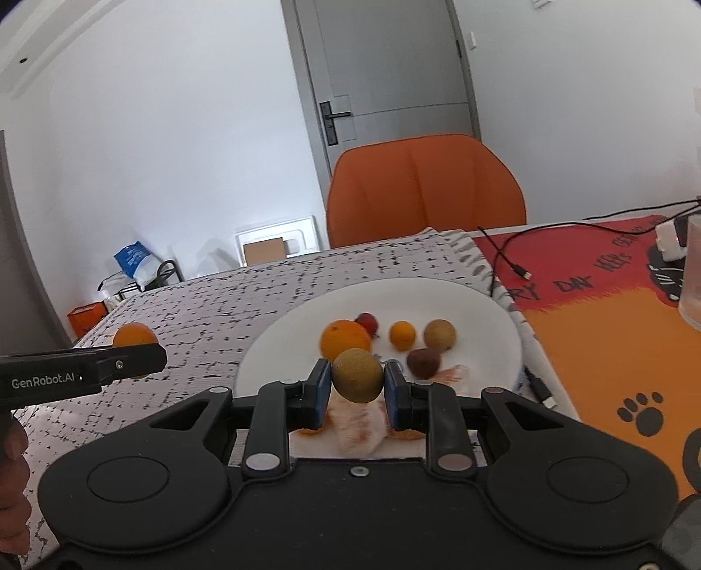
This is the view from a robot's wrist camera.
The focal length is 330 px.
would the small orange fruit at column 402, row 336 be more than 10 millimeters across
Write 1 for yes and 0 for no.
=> 1
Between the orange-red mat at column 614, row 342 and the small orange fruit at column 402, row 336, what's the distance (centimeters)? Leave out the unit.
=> 19.4
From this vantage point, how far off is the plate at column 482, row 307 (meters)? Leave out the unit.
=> 0.246
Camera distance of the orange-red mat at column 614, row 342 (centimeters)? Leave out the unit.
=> 22.2
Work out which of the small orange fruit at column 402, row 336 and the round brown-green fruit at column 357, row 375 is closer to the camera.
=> round brown-green fruit
